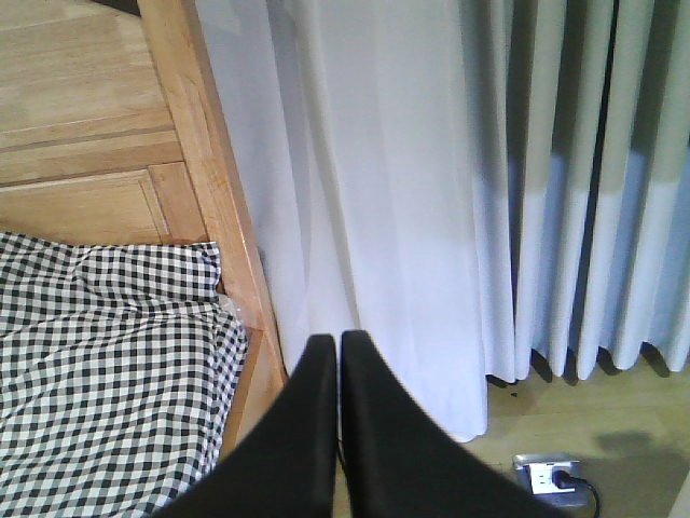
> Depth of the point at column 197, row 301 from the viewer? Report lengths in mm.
896 millimetres
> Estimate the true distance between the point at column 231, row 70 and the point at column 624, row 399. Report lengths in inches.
44.5 inches
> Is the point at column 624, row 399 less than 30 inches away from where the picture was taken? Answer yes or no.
No
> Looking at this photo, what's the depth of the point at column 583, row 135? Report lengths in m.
0.992 metres
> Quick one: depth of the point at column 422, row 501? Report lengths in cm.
6.0 centimetres
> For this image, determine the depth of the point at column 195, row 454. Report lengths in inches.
25.3 inches
